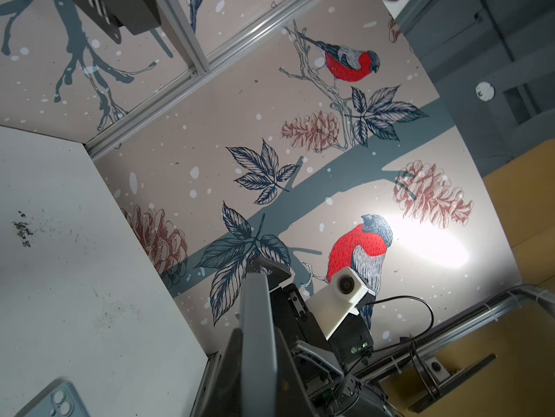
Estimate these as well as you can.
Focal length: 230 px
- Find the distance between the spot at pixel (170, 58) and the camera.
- ~0.575 m
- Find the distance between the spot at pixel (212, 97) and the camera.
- ~0.688 m
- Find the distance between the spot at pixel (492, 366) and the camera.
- ~0.855 m
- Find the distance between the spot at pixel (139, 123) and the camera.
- ~0.678 m
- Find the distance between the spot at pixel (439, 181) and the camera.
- ~0.716 m
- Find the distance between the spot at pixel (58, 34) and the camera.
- ~0.365 m
